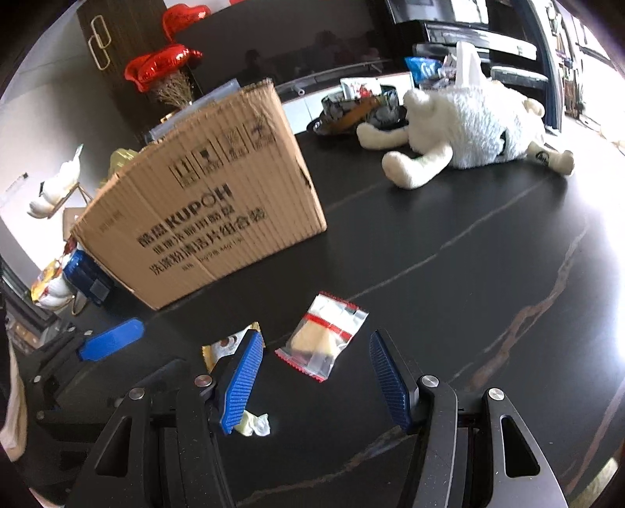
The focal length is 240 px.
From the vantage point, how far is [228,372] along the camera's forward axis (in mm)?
81

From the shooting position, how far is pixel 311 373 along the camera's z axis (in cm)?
14.8

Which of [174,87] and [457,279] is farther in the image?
[174,87]

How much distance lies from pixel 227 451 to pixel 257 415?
41mm

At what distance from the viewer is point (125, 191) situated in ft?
0.461

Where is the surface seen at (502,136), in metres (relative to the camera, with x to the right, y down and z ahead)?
(0.231, -0.164, 0.198)

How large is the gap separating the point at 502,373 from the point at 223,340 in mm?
213

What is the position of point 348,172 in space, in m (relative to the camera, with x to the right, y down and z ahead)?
(0.043, -0.130, 0.304)

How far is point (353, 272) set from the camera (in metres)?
0.200

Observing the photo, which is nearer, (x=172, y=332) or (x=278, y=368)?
(x=278, y=368)

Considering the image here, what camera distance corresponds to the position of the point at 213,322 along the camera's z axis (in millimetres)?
211

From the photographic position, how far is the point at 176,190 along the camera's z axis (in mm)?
159

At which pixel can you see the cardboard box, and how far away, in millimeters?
(203, 219), 187 millimeters

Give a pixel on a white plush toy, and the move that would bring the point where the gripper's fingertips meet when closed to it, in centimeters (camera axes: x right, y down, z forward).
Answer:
(469, 129), offset (17.2, -19.5, 6.9)

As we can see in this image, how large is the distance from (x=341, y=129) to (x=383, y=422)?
407 mm

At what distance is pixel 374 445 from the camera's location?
0.114m

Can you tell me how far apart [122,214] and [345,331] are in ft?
0.677

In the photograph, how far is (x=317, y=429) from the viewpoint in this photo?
0.428 ft

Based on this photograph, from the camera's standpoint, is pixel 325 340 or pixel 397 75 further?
pixel 397 75
